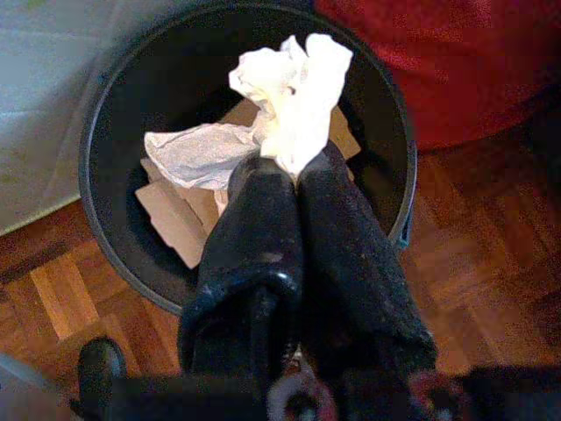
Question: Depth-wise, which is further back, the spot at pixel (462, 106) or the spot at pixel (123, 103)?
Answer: the spot at pixel (462, 106)

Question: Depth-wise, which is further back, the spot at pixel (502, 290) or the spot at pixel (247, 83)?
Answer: the spot at pixel (502, 290)

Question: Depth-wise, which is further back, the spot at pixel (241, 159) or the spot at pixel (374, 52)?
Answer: the spot at pixel (374, 52)

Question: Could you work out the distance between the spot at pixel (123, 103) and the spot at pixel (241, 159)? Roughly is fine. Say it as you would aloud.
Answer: eleven inches

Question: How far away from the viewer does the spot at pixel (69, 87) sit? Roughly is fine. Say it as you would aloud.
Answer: thirteen inches

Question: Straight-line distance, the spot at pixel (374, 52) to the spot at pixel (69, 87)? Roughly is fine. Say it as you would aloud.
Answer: eleven inches

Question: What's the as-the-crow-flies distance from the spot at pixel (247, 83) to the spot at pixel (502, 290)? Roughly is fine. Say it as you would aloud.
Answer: twenty-four inches

